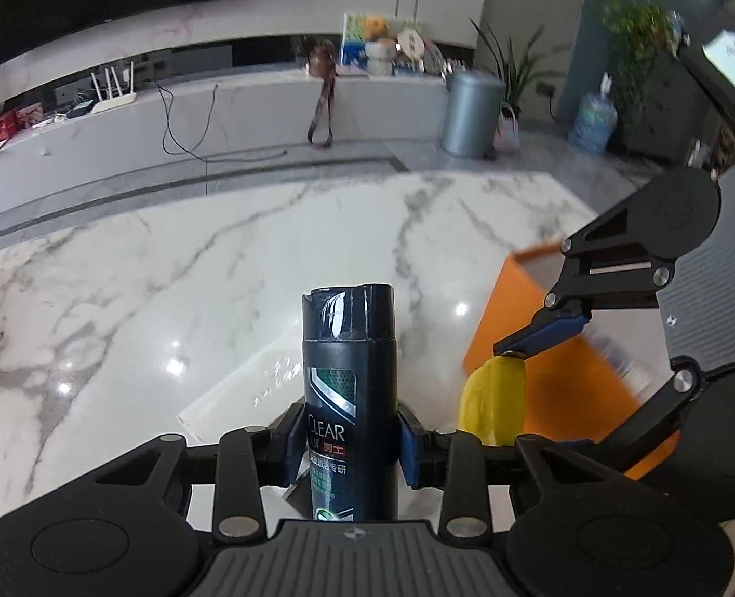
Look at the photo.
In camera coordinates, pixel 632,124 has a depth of 205.2 cm.
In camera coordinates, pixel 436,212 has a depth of 49.1 cm.
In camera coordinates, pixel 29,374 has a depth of 25.1 cm.
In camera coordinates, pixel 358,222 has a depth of 45.3 cm.
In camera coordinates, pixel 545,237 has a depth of 48.2 cm.
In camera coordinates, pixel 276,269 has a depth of 38.0 cm.
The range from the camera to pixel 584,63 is 192.2 cm.
